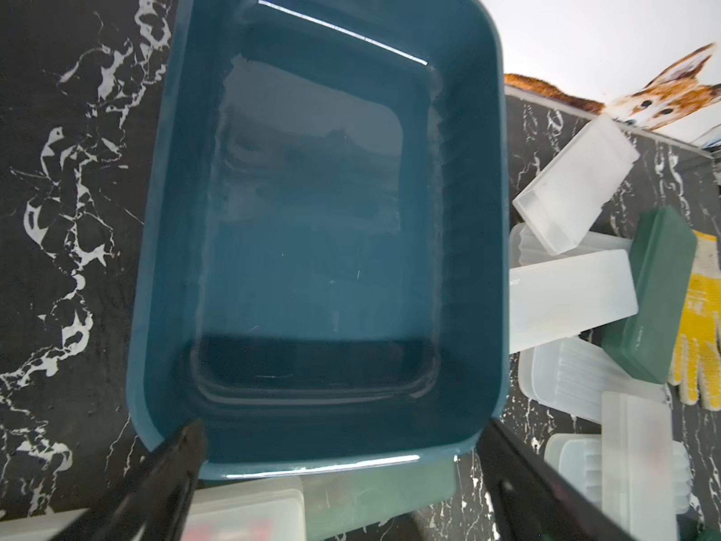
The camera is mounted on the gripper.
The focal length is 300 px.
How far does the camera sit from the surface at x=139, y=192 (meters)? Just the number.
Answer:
0.216
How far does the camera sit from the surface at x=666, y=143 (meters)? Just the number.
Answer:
0.494
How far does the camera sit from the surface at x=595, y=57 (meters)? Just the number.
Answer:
0.369
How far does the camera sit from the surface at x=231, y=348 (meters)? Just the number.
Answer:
0.227
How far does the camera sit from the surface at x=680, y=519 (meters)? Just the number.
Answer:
0.416
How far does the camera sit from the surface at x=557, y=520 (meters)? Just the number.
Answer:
0.070
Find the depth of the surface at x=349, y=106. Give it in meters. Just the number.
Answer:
0.288
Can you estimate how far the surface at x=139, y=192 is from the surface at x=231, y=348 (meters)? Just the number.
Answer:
0.129
